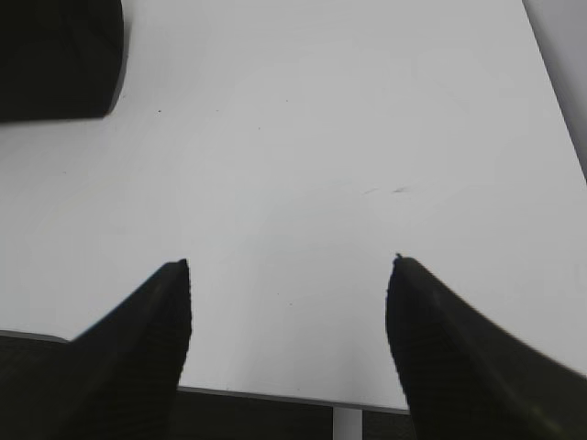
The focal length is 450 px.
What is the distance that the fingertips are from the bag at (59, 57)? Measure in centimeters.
36.7 centimeters
